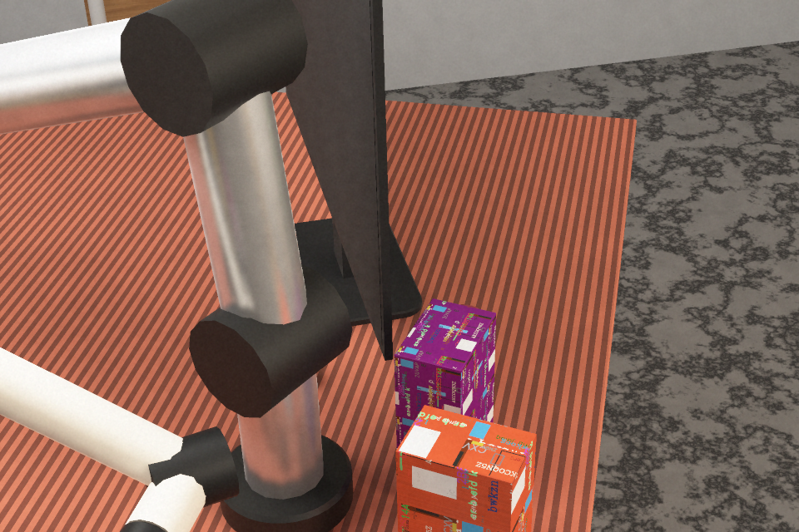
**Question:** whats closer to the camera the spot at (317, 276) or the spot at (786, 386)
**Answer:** the spot at (317, 276)

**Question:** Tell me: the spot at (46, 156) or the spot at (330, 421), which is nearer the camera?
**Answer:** the spot at (330, 421)

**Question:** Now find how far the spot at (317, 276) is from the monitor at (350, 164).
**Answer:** 18 cm

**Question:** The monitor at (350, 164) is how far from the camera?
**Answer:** 118 cm

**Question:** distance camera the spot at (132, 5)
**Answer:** 224 cm

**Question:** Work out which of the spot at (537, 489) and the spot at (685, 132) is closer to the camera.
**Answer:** the spot at (537, 489)

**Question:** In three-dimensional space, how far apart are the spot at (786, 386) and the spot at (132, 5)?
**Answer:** 149 cm

